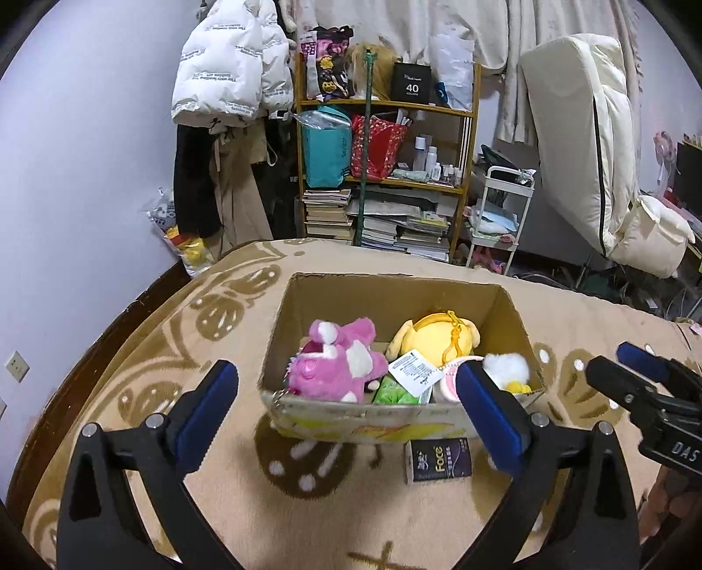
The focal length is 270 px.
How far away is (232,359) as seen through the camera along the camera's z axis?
33.1cm

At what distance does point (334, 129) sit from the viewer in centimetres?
85.8

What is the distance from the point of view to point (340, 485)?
0.213 meters

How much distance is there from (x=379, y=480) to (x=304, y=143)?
1.052 metres

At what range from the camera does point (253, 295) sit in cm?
43.8

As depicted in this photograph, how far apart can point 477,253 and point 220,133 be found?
121.6 centimetres

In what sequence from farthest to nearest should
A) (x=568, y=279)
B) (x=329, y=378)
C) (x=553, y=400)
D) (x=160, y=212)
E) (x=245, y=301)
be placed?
(x=568, y=279), (x=160, y=212), (x=245, y=301), (x=553, y=400), (x=329, y=378)

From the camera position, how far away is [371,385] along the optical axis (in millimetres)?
267

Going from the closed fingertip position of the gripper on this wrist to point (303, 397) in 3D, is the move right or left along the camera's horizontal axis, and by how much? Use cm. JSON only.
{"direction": "left", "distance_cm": 3.0}

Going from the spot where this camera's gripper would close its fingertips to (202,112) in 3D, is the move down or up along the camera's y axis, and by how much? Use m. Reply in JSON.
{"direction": "up", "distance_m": 0.514}

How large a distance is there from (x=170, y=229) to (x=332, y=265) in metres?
0.823

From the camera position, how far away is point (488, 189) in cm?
103.6

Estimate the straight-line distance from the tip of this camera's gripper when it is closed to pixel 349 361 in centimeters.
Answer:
8.9

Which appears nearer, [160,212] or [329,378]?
[329,378]

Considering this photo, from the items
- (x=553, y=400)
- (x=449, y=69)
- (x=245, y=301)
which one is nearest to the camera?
(x=553, y=400)

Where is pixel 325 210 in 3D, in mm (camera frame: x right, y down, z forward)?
(-88, -314, 1096)

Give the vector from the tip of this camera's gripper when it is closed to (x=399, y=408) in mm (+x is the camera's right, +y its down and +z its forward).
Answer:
(37, 51, 43)

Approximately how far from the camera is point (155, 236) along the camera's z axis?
969 millimetres

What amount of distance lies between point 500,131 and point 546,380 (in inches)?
43.63

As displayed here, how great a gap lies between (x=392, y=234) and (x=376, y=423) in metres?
1.020

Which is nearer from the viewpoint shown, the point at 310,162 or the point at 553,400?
the point at 553,400

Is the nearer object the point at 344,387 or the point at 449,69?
the point at 344,387

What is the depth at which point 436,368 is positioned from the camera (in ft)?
0.853

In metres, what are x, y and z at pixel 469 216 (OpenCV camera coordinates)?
(0.476, -0.270, 0.956)

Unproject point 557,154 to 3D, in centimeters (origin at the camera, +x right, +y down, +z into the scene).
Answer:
(75.7, -47.3, 66.3)

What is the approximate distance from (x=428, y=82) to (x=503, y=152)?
0.528m

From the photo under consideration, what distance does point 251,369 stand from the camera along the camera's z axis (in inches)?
12.52
